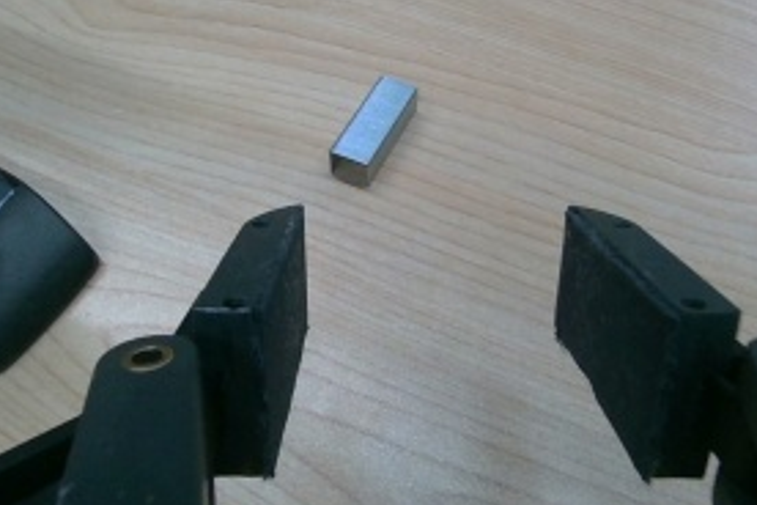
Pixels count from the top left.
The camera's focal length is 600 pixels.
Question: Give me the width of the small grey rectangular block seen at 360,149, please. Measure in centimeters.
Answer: 1.4 centimeters

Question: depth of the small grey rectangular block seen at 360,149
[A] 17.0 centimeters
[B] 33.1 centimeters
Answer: [A] 17.0 centimeters

